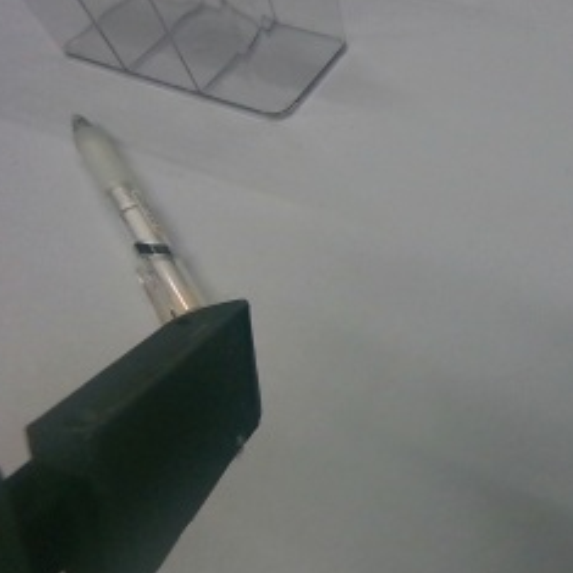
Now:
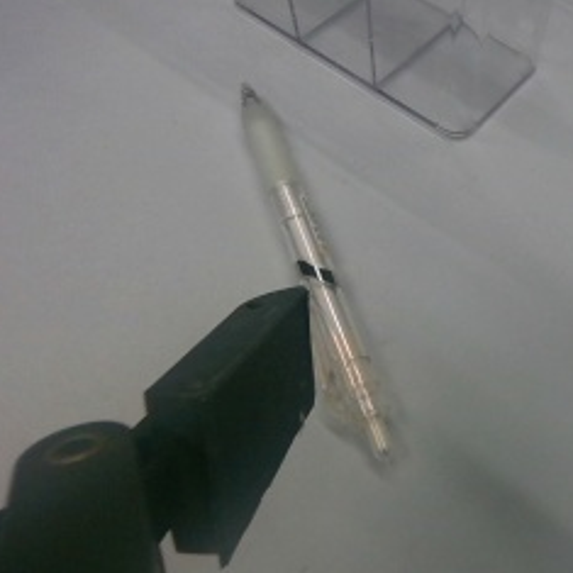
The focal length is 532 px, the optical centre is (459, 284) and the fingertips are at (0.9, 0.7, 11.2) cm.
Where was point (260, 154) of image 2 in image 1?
[94, 166]
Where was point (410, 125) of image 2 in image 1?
[236, 116]
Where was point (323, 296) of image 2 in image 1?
[160, 268]
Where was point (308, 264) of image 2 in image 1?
[144, 244]
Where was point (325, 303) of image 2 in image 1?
[163, 274]
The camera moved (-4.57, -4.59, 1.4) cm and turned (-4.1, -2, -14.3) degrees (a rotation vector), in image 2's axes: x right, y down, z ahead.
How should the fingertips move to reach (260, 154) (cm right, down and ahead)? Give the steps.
Same point in image 1: (94, 166)
Lens distortion: small
Without the rotation = (94, 166) rotated by (4.1, 2, 14.3) degrees = (157, 44)
Disparity in y = 44 - 154 = -110 px
Pixels from centre = 44 - 284 = -240 px
Depth = (focal length * move down - pixels from centre * move ahead) / disparity = (532 * (-4.59) - (-240) * 1.4) / (-110) = (-2441.88 - (-336)) / (-110) = -2105.88 / (-110) = 19.1 cm
Right of the camera = (x - centre x) * depth / focal length = (260 - 459) * 19.1 / 532 = -7.1 cm
Down from the camera = (y - centre y) * depth / focal length = (154 - 284) * 19.1 / 532 = -4.7 cm
From the fingertips = (right, down, depth) - fingertips = (-7.1, -4.7, 19.1) - (0.9, 0.7, 11.2) = (-8.0, -5.4, 7.9) cm
Would the fingertips close on that exact spot? no
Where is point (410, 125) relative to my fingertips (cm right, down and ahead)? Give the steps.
Same point in image 1: (236, 116)
Lens distortion: small
Without the rotation = (236, 116) rotated by (4.1, 2, 14.3) degrees = (305, 27)
Disparity in x = 305 - 410 = -105 px
Pixels from centre = 305 - 459 = -154 px
Depth = (focal length * move right - pixels from centre * move ahead) / disparity = (532 * (-4.57) - (-154) * 1.4) / (-105) = (-2431.24 - (-215.6)) / (-105) = -2215.64 / (-105) = 21.1 cm
Right of the camera = (x - centre x) * depth / focal length = (410 - 459) * 21.1 / 532 = -1.9 cm
Down from the camera = (y - centre y) * depth / focal length = (125 - 284) * 21.1 / 532 = -6.3 cm
From the fingertips = (right, down, depth) - fingertips = (-1.9, -6.3, 21.1) - (0.9, 0.7, 11.2) = (-2.8, -7.0, 9.9) cm
Would the fingertips close on that exact spot? no
